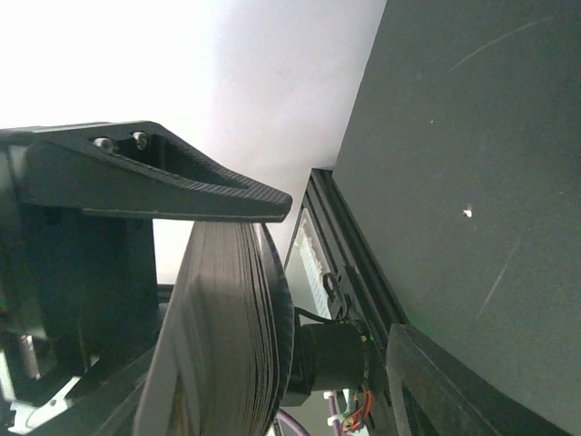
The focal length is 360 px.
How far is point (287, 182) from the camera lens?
1.958 ft

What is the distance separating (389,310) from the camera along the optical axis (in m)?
0.33

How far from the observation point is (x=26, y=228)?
106 mm

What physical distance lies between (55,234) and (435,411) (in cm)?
11.8

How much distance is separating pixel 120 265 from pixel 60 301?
0.03 m

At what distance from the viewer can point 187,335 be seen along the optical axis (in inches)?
2.92

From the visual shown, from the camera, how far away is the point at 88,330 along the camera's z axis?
132mm

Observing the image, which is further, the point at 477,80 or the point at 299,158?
the point at 299,158

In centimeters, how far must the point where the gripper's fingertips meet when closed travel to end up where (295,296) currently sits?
53.0

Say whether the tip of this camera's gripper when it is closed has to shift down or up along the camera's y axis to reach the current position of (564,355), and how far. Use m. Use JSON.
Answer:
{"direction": "down", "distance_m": 0.036}

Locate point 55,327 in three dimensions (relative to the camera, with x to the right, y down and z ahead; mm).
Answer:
(-79, 37, 120)

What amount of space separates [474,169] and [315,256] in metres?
0.31

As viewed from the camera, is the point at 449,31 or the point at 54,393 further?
the point at 449,31

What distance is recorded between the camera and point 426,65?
30.9 cm

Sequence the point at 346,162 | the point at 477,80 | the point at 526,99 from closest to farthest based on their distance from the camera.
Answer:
the point at 526,99 < the point at 477,80 < the point at 346,162

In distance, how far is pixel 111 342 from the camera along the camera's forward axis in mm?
145

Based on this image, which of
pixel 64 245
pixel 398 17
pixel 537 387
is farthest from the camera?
pixel 398 17

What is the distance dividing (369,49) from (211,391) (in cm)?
50.3

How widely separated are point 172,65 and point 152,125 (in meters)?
0.36

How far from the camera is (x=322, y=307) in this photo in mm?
489

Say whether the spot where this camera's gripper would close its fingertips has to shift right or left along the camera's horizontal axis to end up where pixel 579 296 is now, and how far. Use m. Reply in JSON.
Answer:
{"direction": "right", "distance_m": 0.142}

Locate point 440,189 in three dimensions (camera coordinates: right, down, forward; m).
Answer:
(0.122, -0.024, 0.280)

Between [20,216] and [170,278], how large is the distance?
1.937ft

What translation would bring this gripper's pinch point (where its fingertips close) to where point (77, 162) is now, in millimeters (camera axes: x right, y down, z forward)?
(-63, -50, 6)

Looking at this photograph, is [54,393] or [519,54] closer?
[54,393]

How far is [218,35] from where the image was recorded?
1.465 feet

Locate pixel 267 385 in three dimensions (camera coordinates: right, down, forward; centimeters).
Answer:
(-0.5, 4.0, 8.5)
